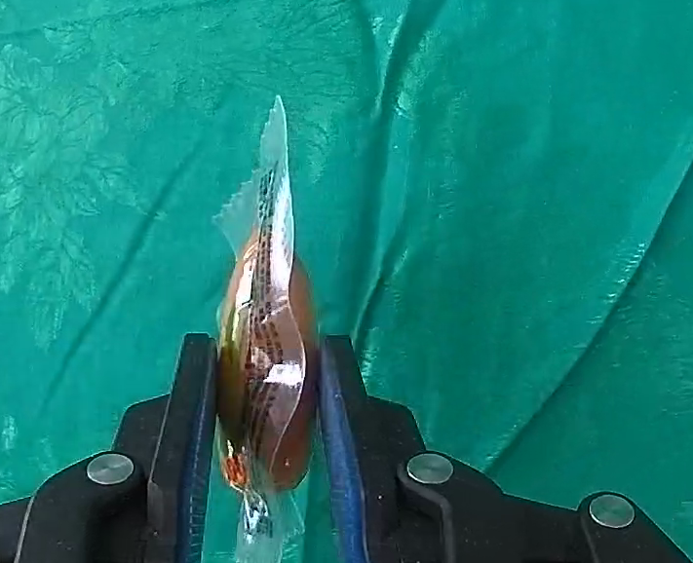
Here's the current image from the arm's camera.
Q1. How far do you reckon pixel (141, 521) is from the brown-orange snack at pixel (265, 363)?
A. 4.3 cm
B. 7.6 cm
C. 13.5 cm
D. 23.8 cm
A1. A

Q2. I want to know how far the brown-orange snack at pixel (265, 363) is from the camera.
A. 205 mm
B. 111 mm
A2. B

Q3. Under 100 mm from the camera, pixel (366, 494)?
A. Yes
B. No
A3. A

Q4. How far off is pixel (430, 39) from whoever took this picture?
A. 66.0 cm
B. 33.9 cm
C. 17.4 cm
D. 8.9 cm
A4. C

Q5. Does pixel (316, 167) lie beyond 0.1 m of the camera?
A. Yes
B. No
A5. A

